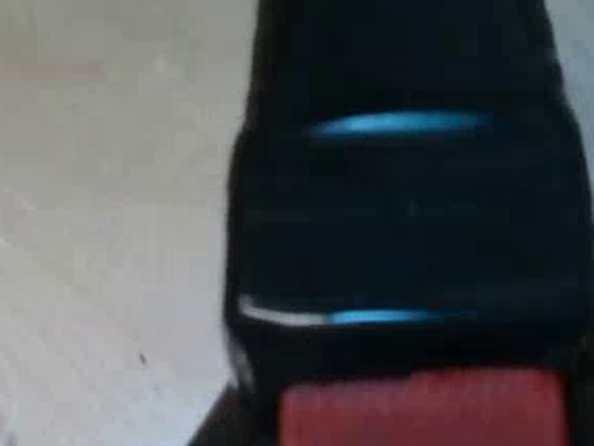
Prompt: Depth of the point at (212, 220) minus depth of the point at (312, 116) (inches)? Answer in a sentence.
Response: Along the optical axis, the point at (212, 220) is offset behind the point at (312, 116) by 3.9 inches.

Prompt: Depth of the point at (233, 28) minus depth of the point at (486, 212) (inches)? Answer in a sentence.
Response: Along the optical axis, the point at (233, 28) is offset behind the point at (486, 212) by 4.5 inches.

Prompt: Could you tell me how far apart the point at (233, 28) and the point at (212, 220) really are (inches)? Answer in a sentence.
Response: The distance of the point at (233, 28) from the point at (212, 220) is about 1.3 inches.

Prompt: Depth estimate for the point at (90, 426), please. In inches, please. Answer in a sentence.
Response: Relative to the camera, the point at (90, 426) sits at a depth of 7.2 inches.

Prompt: distance from camera to the point at (59, 417) (inches)? Answer in a sentence.
Response: Measured from the camera, the point at (59, 417) is 7.2 inches away.

Prompt: the camera and the point at (36, 250) more than 3.2 inches apart? True or false?
Response: true

